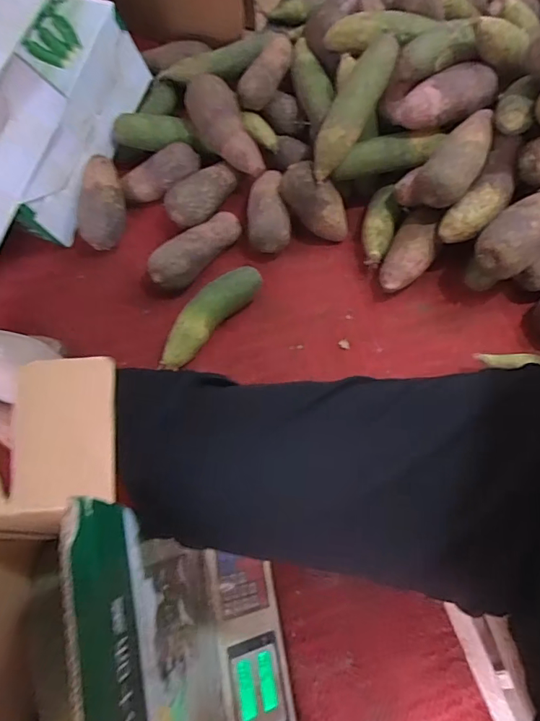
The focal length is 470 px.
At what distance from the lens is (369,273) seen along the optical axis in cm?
76.9

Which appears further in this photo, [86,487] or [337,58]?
[337,58]

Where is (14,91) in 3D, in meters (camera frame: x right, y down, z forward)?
(-0.313, -0.330, 0.572)

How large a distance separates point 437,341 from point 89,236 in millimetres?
573

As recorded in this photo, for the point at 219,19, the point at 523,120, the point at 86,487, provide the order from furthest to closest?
the point at 219,19, the point at 523,120, the point at 86,487

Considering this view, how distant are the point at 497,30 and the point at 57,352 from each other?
0.764 metres

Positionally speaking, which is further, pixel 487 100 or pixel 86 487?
pixel 487 100

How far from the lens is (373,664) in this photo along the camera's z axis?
569 millimetres

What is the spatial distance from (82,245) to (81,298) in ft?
0.354

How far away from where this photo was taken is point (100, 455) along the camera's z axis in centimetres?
28.6

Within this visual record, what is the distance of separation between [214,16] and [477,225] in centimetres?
72.4

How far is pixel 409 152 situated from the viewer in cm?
72.4

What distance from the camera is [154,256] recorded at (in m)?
0.706

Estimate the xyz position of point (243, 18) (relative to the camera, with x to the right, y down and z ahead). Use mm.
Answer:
(-53, -685, 935)

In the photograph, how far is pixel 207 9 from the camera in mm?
952

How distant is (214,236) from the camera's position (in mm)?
740

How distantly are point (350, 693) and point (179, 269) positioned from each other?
0.607m

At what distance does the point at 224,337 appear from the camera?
715 mm

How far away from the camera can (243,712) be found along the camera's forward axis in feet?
1.635

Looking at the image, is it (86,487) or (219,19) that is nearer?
(86,487)

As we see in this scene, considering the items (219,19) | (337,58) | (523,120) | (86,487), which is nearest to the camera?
(86,487)

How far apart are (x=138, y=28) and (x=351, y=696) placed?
1.373 metres

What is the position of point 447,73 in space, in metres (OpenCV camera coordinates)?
(0.255, -0.411, 0.669)
